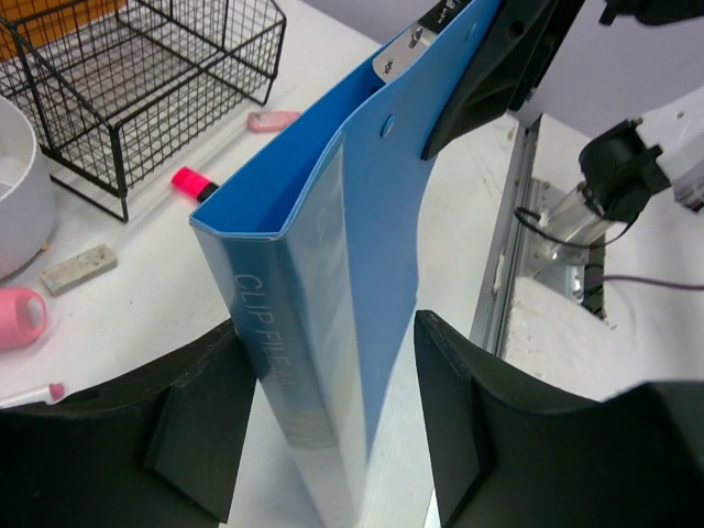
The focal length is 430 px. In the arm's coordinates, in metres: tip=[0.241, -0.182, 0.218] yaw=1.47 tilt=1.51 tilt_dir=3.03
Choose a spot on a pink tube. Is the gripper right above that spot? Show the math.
Pink tube: at (23, 307)
Where the gripper would land: (338, 316)
Gap right in the picture ≈ -0.180 m
Gap up in the picture ≈ 0.079 m
Picture right, in the arm's axes = (cos(yaw), sin(yaw)) = (cos(1.47), sin(1.47)) = (0.101, 0.995)
Picture up, in the arm's axes = (-sin(yaw), cos(yaw)) = (-0.995, 0.101)
Move = gap right * picture right + gap up * picture up = -0.180 * (0.101, 0.995) + 0.079 * (-0.995, 0.101) = (-0.097, -0.171) m
New position = tip + move = (0.241, -0.182) + (-0.097, -0.171) = (0.144, -0.353) m
Length of the move = sqrt((-0.097)^2 + (-0.171)^2) = 0.197 m
Lined up (within 0.02 m)? 0.197 >= 0.02, so no
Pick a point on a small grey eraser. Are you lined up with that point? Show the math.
Small grey eraser: at (89, 264)
Where the gripper would land: (338, 316)
Gap right in the picture ≈ -0.158 m
Gap up in the picture ≈ 0.136 m
Picture right, in the arm's axes = (cos(yaw), sin(yaw)) = (cos(1.47), sin(1.47)) = (0.101, 0.995)
Picture up, in the arm's axes = (-sin(yaw), cos(yaw)) = (-0.995, 0.101)
Move = gap right * picture right + gap up * picture up = -0.158 * (0.101, 0.995) + 0.136 * (-0.995, 0.101) = (-0.151, -0.143) m
New position = tip + move = (0.241, -0.182) + (-0.151, -0.143) = (0.090, -0.325) m
Length of the move = sqrt((-0.151)^2 + (-0.143)^2) = 0.208 m
Lined up (within 0.02 m)? 0.208 >= 0.02, so no
